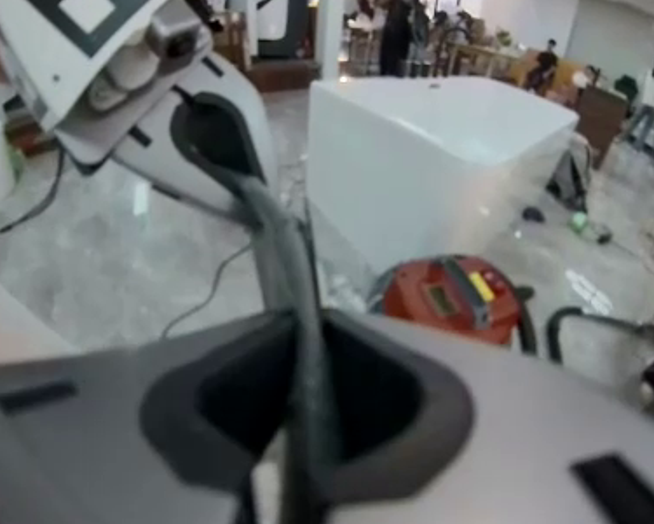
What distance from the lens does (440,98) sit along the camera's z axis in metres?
0.863

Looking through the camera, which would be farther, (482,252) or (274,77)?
(274,77)

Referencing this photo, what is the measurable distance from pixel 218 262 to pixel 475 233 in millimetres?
935

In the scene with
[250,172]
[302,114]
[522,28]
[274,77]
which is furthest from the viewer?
[522,28]

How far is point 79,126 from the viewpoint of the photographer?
0.259ft

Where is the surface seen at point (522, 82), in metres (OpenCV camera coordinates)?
(3.733, -2.999, 3.442)

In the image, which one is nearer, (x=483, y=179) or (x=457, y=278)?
(x=457, y=278)

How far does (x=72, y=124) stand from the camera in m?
0.077

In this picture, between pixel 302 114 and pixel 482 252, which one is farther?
pixel 302 114

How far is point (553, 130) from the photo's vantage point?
78.9 centimetres

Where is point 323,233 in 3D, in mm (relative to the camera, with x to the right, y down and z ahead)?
(-15, -124, 1154)

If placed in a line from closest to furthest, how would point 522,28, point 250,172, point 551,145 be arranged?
point 250,172
point 551,145
point 522,28

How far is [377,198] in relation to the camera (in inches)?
33.46

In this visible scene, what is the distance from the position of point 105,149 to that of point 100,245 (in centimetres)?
123.5

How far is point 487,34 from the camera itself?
3.760 metres

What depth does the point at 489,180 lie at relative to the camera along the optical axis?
570 mm

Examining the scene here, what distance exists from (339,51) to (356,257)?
2768 millimetres

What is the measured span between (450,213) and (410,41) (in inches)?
105.44

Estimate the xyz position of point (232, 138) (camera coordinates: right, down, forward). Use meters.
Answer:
(-0.061, -0.076, 0.147)

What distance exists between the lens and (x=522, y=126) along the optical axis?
29.60 inches

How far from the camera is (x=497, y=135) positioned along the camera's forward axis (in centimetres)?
65.7

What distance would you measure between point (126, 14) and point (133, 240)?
47.61 inches

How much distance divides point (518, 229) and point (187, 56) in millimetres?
1614
